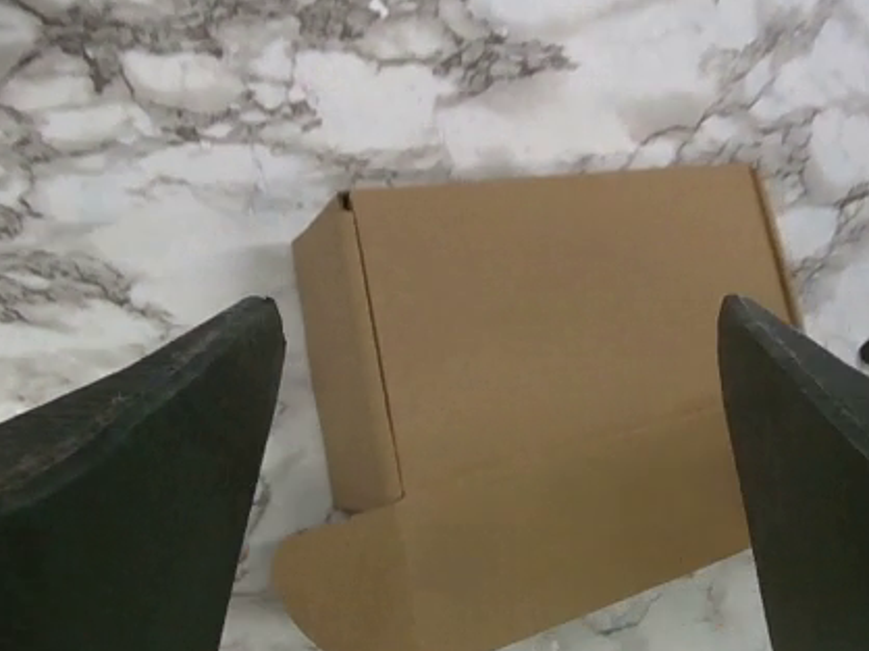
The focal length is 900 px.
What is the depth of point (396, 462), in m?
0.258
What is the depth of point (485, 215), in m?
0.294
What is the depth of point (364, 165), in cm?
33.7
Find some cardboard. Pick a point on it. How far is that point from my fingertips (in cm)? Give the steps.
Where the fingertips would meet: pixel (496, 316), depth ≈ 14.9 cm
Cardboard: pixel (510, 300), depth ≈ 29.1 cm
Ahead = object depth − fingertip depth = 29.1 − 14.9 = 14.2 cm
Right of the fingertips ≈ -0.3 cm
Down from the fingertips ≈ 1.3 cm
Distance = √(ahead² + right² + down²) = √(14.2² + (-0.3)² + 1.3²) = 14.3 cm
